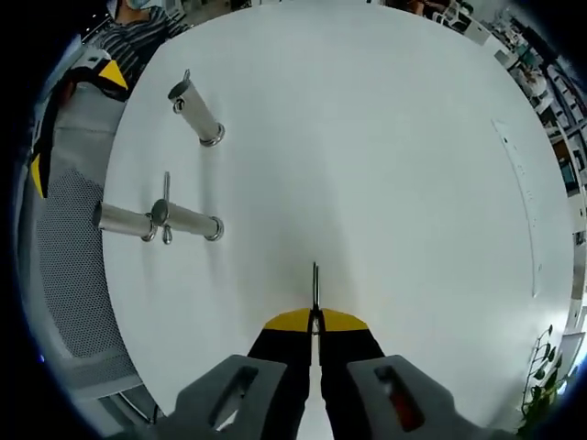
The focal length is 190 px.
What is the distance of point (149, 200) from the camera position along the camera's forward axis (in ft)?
0.437

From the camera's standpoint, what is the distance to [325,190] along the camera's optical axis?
0.133 m

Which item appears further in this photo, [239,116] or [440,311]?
[239,116]

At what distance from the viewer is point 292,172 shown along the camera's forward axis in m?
0.134

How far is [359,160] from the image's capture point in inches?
5.34

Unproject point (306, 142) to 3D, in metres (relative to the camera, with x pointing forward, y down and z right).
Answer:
(0.138, -0.062, 0.001)

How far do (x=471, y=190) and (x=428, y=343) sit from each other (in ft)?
0.473

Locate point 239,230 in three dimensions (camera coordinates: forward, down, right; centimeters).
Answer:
(12.9, 0.4, -4.6)

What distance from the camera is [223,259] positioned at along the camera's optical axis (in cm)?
12.6

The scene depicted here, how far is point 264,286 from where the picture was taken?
124 mm

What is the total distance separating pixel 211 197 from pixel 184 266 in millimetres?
57

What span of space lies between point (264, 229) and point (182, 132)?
12.9 centimetres

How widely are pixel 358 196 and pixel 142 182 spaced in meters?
0.196

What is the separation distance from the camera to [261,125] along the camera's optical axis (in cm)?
14.1

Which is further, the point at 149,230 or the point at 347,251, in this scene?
the point at 347,251

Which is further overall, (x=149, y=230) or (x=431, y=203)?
(x=431, y=203)

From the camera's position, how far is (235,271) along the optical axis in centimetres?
12.5
